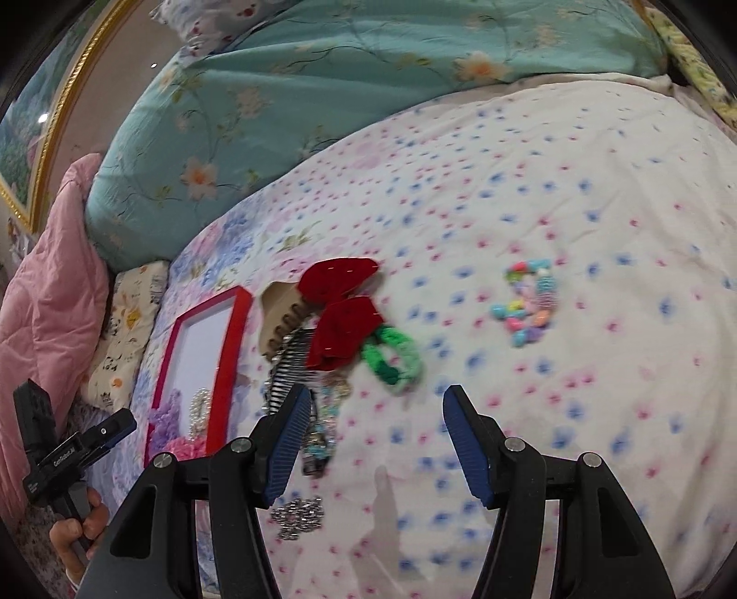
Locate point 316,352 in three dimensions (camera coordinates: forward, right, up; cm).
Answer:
(23.7, -4.9, -3.1)

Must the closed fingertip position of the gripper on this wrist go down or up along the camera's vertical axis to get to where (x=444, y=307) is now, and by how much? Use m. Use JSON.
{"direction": "up", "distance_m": 0.043}

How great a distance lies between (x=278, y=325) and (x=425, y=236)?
17.7 cm

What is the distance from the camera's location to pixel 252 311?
364 mm

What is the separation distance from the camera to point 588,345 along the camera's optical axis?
0.136 metres

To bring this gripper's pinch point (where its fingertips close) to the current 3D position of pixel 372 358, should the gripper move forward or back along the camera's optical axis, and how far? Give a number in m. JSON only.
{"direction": "forward", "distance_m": 0.080}

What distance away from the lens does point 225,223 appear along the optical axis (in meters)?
0.500

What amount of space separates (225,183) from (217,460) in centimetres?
56.7

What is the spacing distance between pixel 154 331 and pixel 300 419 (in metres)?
0.702

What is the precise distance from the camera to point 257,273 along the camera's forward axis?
409 mm

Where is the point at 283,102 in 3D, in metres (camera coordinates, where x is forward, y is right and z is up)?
(0.364, -0.155, 0.361)

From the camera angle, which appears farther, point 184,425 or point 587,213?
point 184,425

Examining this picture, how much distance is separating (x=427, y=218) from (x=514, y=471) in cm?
26.2

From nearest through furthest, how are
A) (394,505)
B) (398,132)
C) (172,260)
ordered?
(394,505) → (398,132) → (172,260)

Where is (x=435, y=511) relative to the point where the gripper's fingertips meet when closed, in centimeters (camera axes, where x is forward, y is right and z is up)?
(0.9, 3.5, -8.1)

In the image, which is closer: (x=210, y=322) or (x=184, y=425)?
(x=184, y=425)

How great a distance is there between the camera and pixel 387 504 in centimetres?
15.9

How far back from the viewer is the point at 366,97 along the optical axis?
373mm

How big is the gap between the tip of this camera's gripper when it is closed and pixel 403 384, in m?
0.074

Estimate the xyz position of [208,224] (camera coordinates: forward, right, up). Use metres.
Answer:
(0.547, -0.380, 0.209)

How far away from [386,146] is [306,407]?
42.1 centimetres

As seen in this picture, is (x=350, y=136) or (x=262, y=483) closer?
(x=262, y=483)

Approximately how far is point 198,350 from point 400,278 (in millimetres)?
346

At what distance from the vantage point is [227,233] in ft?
1.651

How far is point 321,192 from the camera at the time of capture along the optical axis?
430 millimetres

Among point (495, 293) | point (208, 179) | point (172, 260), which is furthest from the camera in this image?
point (172, 260)

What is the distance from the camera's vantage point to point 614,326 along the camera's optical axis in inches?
5.11
